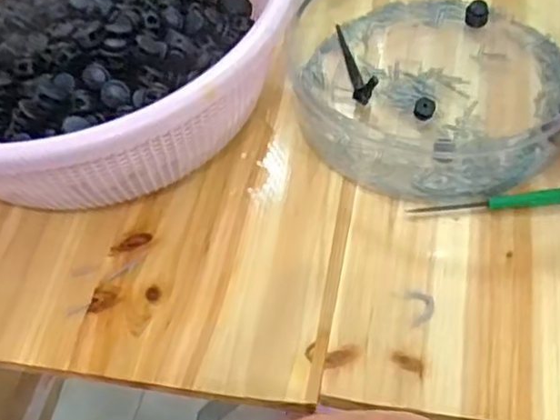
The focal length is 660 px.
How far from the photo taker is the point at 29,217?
1.429 feet

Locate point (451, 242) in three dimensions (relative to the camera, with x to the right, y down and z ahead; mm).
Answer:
(101, 19, 384)

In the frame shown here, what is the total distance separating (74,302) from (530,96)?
12.60 inches

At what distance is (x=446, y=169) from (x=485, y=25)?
0.485ft

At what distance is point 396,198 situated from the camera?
0.408 meters

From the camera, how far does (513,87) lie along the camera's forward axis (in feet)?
1.471

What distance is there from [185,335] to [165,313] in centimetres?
1.9

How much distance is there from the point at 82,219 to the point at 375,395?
0.216 meters

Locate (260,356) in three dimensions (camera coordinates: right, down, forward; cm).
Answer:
(-1.0, 8.0, 35.8)

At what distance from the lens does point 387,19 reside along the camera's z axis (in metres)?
0.503

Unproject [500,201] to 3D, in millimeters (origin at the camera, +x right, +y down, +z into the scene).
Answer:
(134, -5, 393)

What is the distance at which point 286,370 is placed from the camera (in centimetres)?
35.2

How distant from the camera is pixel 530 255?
373 millimetres

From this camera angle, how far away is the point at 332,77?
1.549ft

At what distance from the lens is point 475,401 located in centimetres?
32.7

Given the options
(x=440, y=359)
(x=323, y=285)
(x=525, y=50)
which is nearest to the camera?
(x=440, y=359)

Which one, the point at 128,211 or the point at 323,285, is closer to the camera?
the point at 323,285

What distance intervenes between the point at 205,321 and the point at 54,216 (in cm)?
13.1

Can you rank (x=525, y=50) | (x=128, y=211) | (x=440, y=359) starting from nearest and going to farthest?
(x=440, y=359), (x=128, y=211), (x=525, y=50)

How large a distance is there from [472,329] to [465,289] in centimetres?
2.4

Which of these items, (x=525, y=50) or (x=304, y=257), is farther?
(x=525, y=50)

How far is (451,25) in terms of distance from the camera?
0.493 meters

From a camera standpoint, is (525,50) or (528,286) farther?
(525,50)
